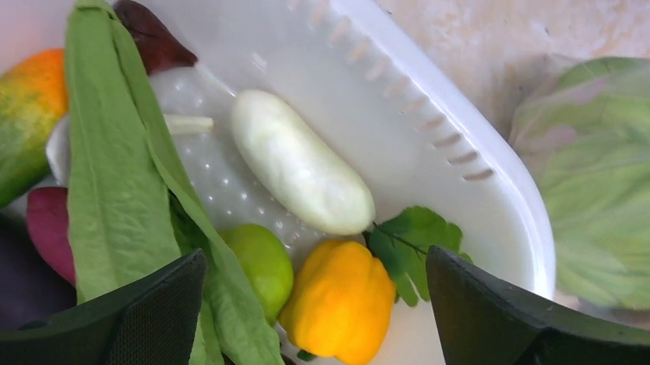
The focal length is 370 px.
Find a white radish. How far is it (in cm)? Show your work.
Position in the image: (313, 183)
Endpoints: (234, 104), (362, 230)
Size in the image = √((362 - 234)² + (230 - 104)²) = 180 px
True size ≈ 12.3 cm
Distance = focal length · true size / size in the image = 370 · 12.3 / 180 = 25.3 cm
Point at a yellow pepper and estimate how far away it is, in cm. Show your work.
Position in the image: (336, 311)
Endpoints: (319, 356), (365, 247)
Size in the image = √((365 - 319)² + (356 - 247)²) = 118 px
True size ≈ 7.9 cm
Distance = focal length · true size / size in the image = 370 · 7.9 / 118 = 24.8 cm
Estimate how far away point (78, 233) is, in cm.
19.6
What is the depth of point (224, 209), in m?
0.293
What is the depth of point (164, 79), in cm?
27.9
